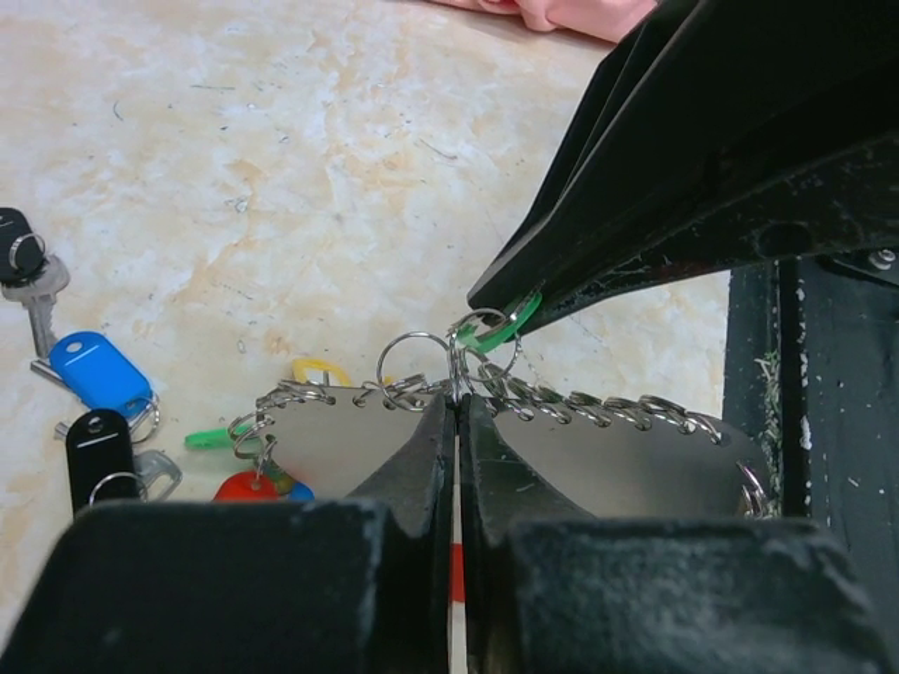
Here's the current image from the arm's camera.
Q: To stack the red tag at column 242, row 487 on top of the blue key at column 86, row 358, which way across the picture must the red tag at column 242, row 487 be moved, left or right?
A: left
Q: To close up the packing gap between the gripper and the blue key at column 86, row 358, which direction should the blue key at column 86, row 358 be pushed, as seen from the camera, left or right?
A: right
